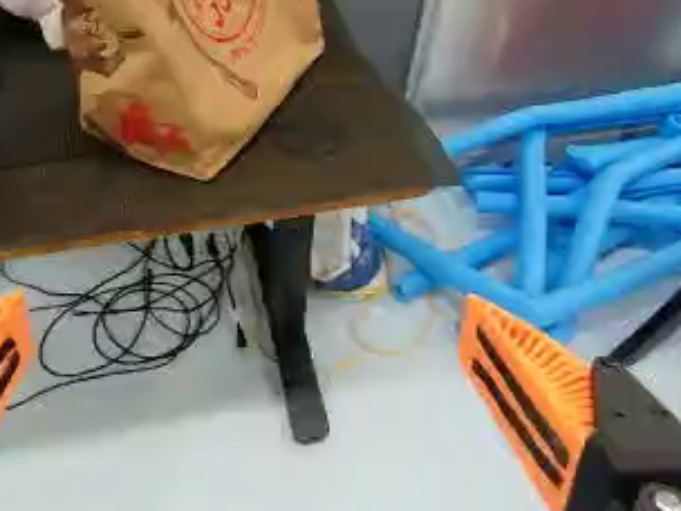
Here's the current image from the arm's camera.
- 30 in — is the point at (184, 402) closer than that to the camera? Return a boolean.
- False
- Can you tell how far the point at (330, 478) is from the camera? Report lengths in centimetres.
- 98.8 cm
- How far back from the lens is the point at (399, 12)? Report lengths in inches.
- 46.8 in
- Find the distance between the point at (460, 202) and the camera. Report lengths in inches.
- 58.5 in
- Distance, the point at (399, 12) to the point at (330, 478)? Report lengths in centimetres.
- 96.3 cm
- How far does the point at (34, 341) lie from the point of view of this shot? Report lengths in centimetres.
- 106.1 cm
